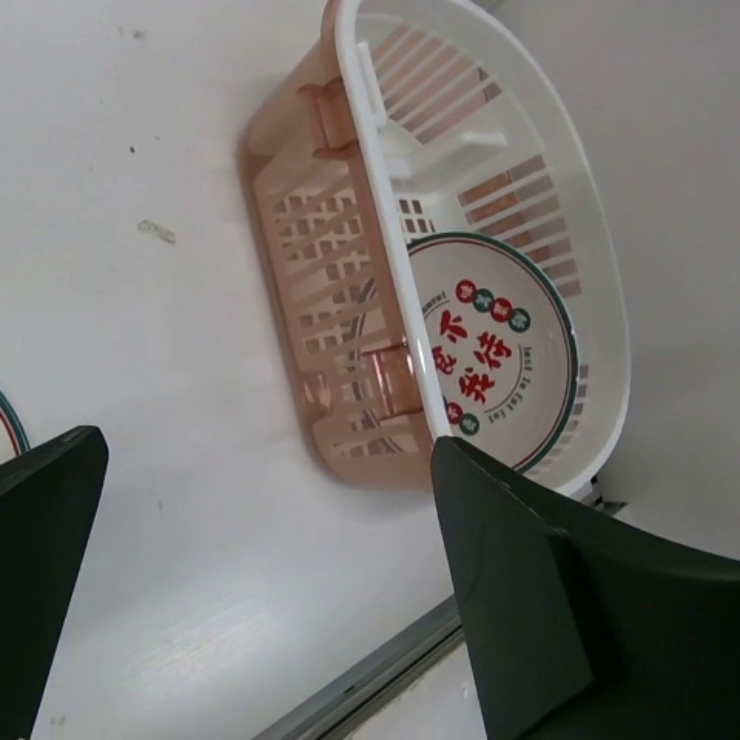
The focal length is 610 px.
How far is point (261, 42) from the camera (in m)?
0.569
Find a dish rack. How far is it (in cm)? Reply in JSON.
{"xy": [418, 124], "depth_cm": 61.8}
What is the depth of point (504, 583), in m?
0.099
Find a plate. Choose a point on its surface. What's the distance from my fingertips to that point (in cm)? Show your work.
Where the fingertips would meet: pixel (265, 443), depth ≈ 14.9 cm
Plate: pixel (500, 332), depth ≈ 45.7 cm
Ahead = object depth - fingertip depth = 45.7 - 14.9 = 30.8 cm
Right of the fingertips ≈ 16.5 cm
Down from the fingertips ≈ -4.9 cm
Total distance = √(ahead² + right² + down²) = √(30.8² + 16.5² + (-4.9)²) = 35.3 cm
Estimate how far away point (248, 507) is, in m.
0.470
